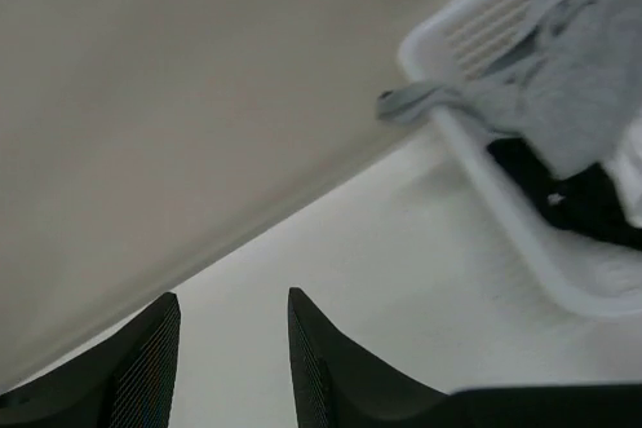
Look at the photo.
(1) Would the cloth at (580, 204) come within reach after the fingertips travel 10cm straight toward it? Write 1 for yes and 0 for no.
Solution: 0
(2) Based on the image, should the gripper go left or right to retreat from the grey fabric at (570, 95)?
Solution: Left.
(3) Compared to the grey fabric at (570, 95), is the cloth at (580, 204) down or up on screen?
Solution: Down.
